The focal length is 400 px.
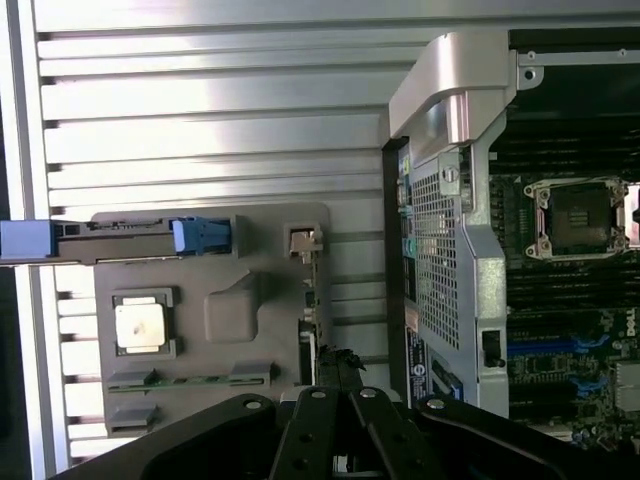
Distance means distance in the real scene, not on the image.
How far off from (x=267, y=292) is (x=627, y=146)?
35.7cm

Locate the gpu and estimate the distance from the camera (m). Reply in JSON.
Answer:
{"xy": [311, 336], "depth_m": 0.295}

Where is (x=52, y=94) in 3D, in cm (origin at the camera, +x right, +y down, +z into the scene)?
(-24.9, -14.0, 36.3)

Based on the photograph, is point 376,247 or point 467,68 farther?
point 376,247

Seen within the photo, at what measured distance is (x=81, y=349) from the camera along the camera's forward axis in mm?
370

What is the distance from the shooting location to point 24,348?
36.7cm

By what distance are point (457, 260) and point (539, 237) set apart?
0.175m

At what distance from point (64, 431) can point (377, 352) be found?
0.309m

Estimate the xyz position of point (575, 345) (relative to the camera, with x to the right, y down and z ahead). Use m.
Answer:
(0.233, 0.092, 0.354)

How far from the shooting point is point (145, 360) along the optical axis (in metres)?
0.352

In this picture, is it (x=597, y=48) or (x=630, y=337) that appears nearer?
(x=597, y=48)

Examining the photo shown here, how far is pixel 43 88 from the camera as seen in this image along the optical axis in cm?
36.3

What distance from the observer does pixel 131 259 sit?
214 millimetres

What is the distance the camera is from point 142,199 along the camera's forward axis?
0.367 meters

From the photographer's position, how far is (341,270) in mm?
375

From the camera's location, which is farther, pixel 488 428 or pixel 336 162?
pixel 336 162

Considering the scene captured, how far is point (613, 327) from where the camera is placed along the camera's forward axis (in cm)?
36.5

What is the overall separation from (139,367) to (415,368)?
0.255 meters
